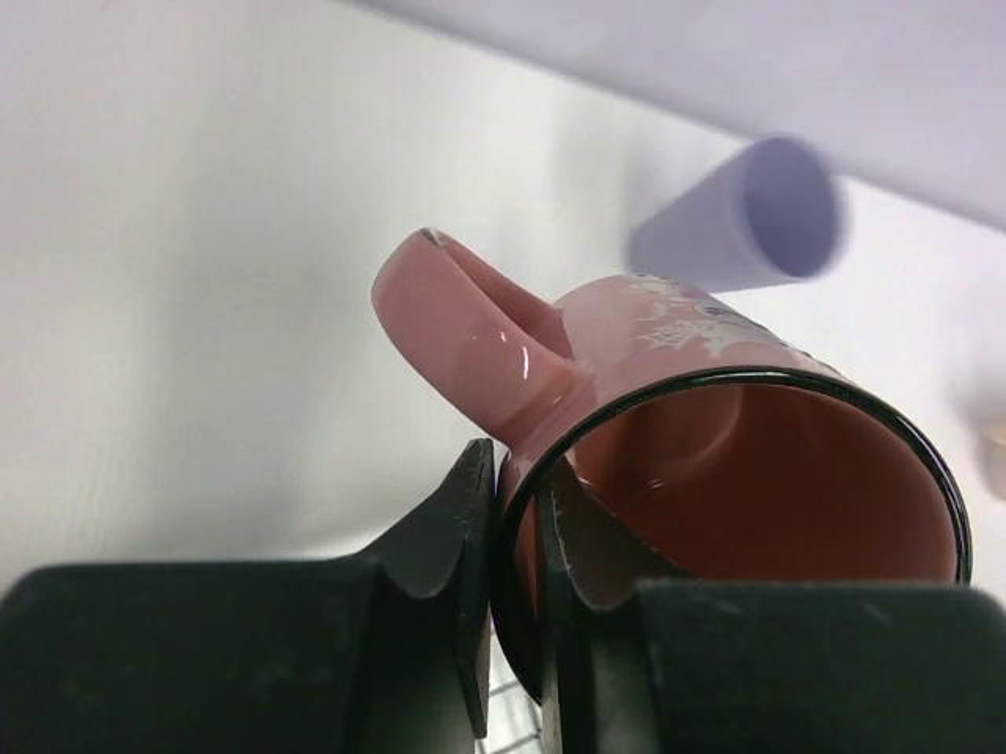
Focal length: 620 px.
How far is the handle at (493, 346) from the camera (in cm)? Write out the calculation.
Physical span ≈ 4.0 cm
Endpoints: (391, 257), (558, 403)
Span in the image = √((558 - 391)² + (403 - 257)²) = 222 px
Depth = focal length · physical span / span in the image = 620 · 4.0 / 222 = 11.2 cm
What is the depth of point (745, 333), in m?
0.119
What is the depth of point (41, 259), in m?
0.315
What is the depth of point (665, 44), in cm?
41.0
